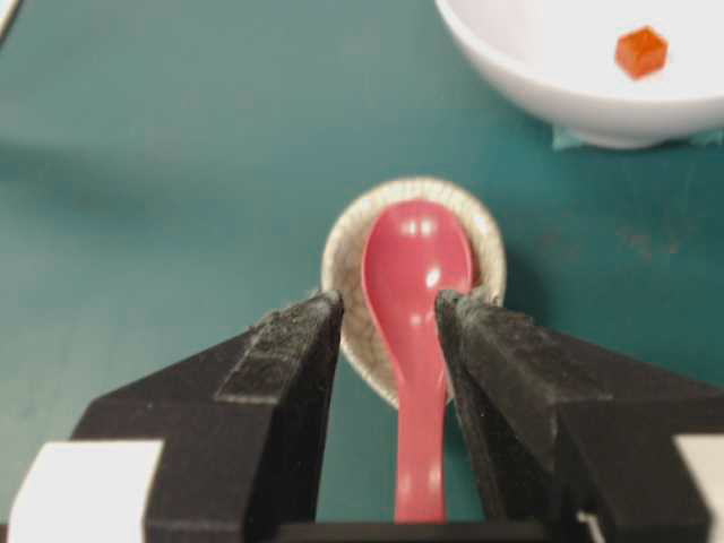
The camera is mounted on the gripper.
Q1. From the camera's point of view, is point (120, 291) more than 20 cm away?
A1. Yes.

